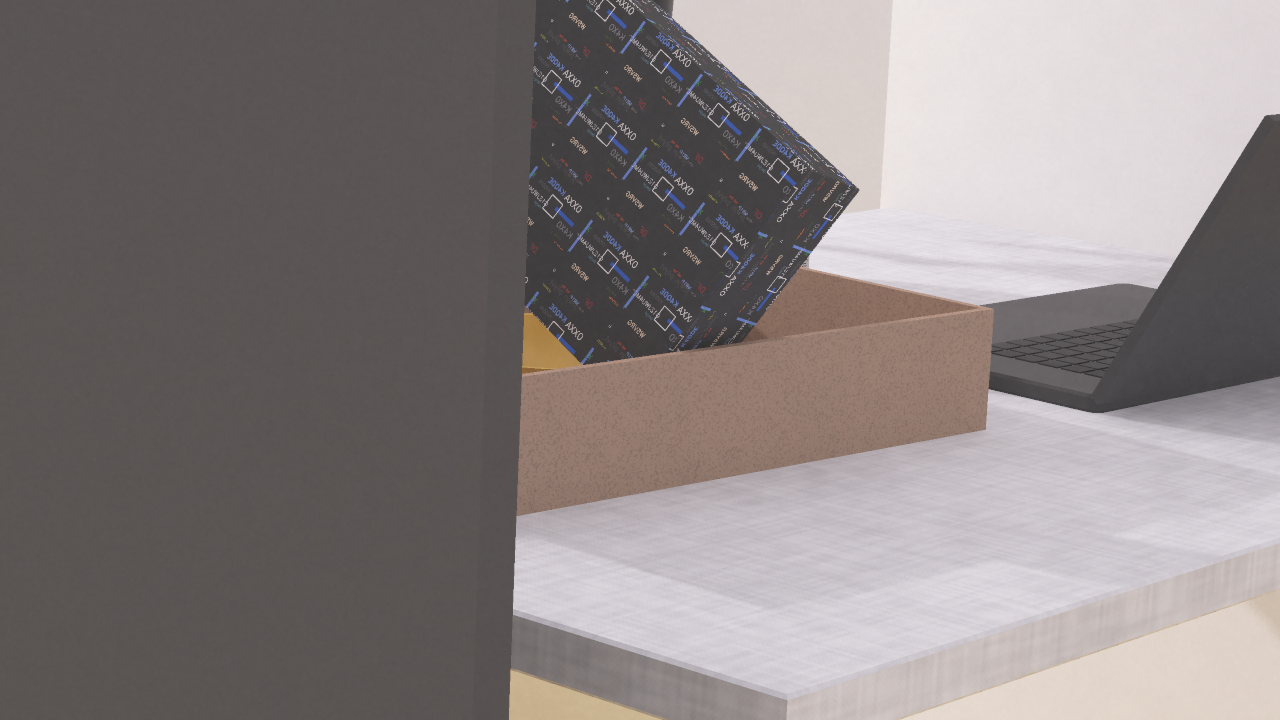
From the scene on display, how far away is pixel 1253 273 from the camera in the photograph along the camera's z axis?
75.45 inches

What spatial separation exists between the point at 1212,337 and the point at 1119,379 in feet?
0.277

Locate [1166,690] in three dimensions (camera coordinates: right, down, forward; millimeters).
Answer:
(448, 281, 2586)

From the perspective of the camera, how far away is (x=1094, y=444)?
182.6 centimetres

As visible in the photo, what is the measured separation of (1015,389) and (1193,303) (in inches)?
5.17

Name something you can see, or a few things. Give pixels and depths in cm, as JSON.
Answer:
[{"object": "box", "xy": [659, 187], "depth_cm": 168.8}]

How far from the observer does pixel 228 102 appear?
1208mm

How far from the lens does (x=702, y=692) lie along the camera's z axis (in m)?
1.353

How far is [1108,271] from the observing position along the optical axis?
243.7 centimetres

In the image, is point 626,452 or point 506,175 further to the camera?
point 626,452

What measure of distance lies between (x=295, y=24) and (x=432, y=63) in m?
0.077

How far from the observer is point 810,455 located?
5.734 ft

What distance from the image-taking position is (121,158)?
4.126 ft

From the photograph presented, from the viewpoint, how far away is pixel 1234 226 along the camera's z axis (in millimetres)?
1853

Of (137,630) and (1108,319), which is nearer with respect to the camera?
(137,630)

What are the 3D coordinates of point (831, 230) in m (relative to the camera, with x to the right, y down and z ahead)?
(0.162, -0.110, 2.578)

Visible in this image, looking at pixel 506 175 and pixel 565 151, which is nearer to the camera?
pixel 506 175

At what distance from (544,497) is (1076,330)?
0.622m
